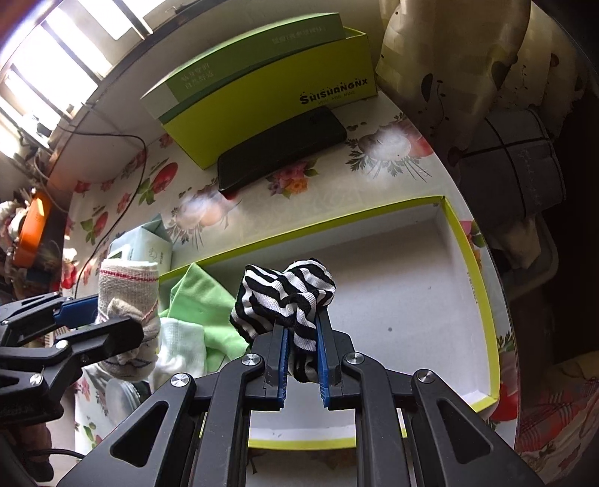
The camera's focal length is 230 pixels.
1. how far is it the spot at (140, 295) to the spot at (281, 149)
(Unit: inches) Roughly is fine. Number only.
8
2. Roughly how far is the spot at (131, 159) from the spot at (204, 266) in the actual scene in inches? Roughly is fine. Number only.
19
3. What's the depth to the spot at (186, 147) in inches? Roughly is fine. Number only.
10
4. How far is it from the spot at (254, 200) over to the spot at (186, 147) in inches? Roughly is fine. Number only.
5
